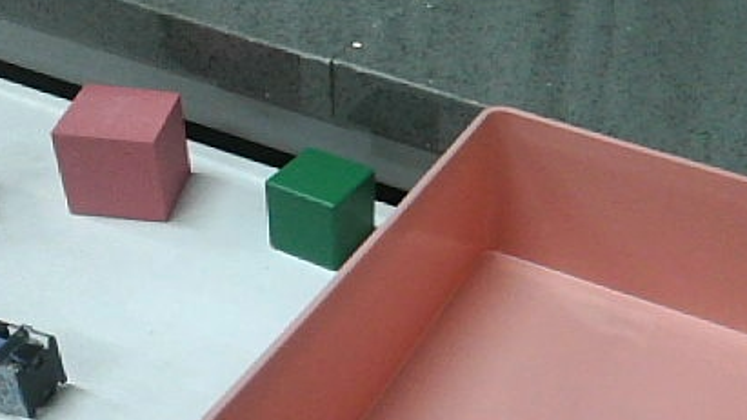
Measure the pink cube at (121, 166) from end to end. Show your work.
Actual size ≈ 8.2 cm
Endpoints: (121, 88), (121, 217)
Size in the image = 217 - 88 = 129 px
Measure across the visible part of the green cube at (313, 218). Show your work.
Actual size ≈ 6.7 cm
Endpoints: (299, 257), (337, 157)
Size in the image = √((337 - 299)² + (257 - 157)²) = 107 px
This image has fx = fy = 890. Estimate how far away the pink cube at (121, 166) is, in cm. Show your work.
Depth = focal length · actual size / size in the image = 890 · 8.2 / 129 = 56.6 cm
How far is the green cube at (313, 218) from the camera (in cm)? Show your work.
Depth = focal length · actual size / size in the image = 890 · 6.7 / 107 = 55.7 cm
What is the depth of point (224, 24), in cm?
57.6
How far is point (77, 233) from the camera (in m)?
0.556
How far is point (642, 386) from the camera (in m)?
0.503
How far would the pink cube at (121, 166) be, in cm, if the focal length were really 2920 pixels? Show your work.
Depth = focal length · actual size / size in the image = 2920 · 8.2 / 129 = 185.6 cm
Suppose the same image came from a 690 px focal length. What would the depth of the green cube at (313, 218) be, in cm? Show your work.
Depth = focal length · actual size / size in the image = 690 · 6.7 / 107 = 43.2 cm
